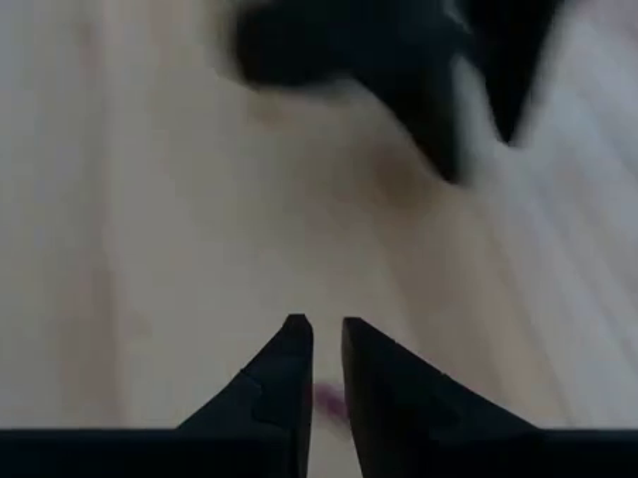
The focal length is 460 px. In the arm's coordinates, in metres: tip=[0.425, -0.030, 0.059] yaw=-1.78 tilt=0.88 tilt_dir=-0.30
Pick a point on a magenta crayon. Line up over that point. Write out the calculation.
Magenta crayon: at (328, 399)
Where the gripper would land: (299, 396)
Gap right in the picture ≈ 0.010 m
Gap up in the picture ≈ -0.001 m
Picture right, in the arm's axes = (cos(yaw), sin(yaw)) = (cos(-1.78), sin(-1.78)) = (-0.208, -0.978)
Picture up, in the arm's axes = (-sin(yaw), cos(yaw)) = (0.978, -0.208)
Move = gap right × picture right + gap up × picture up = 0.010 × (-0.208, -0.978) + (-0.001) × (0.978, -0.208) = (-0.003, -0.010) m
Target = tip + move = (0.425, -0.030) + (-0.003, -0.010) = (0.422, -0.040) m
Distance to move = √((-0.003)² + (-0.010)²) = 0.010 m
Lined up to begin with (within 0.02 m)? 0.010 < 0.02, so yes
